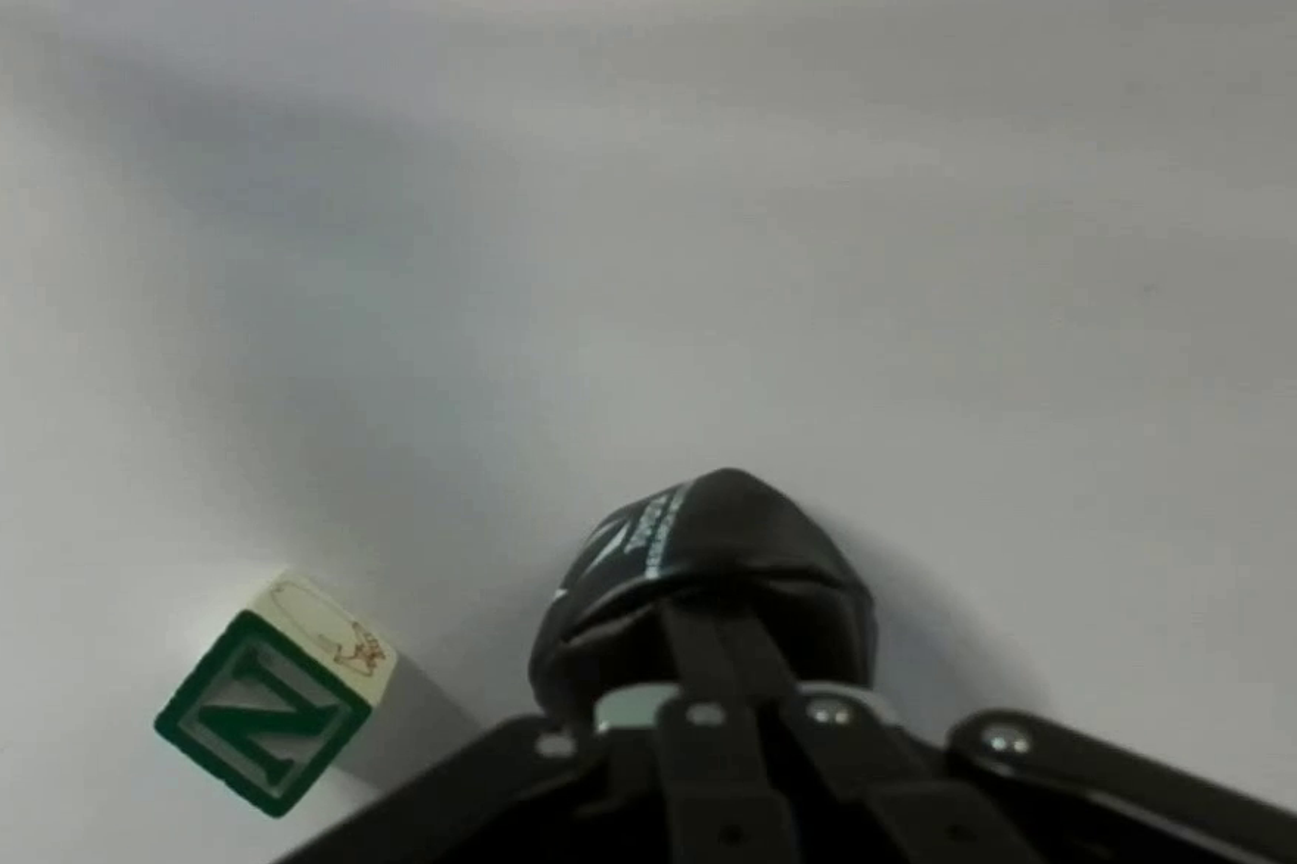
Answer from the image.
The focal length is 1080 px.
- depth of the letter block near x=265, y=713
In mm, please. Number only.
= 189
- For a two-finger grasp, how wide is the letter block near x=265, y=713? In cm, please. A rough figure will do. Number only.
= 3
